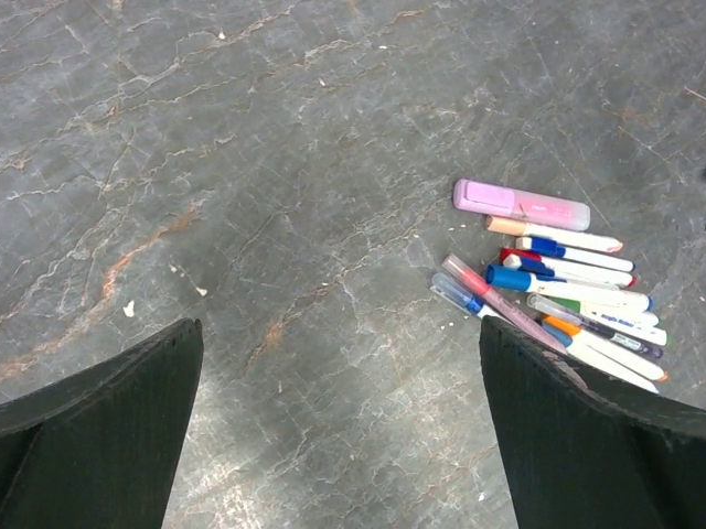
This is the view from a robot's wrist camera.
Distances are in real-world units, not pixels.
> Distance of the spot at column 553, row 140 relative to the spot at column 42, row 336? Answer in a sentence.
Between the spot at column 42, row 336 and the spot at column 553, row 140, the distance is 0.410 m.
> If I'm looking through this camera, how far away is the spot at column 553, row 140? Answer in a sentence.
The range from the camera to the spot at column 553, row 140 is 0.404 m.
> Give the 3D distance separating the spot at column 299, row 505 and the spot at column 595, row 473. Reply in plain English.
Straight-line distance, the spot at column 299, row 505 to the spot at column 595, row 473: 0.288 m.
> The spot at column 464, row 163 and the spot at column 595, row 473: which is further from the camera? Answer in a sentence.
Of the spot at column 464, row 163 and the spot at column 595, row 473, the more distant from the viewpoint is the spot at column 464, row 163.
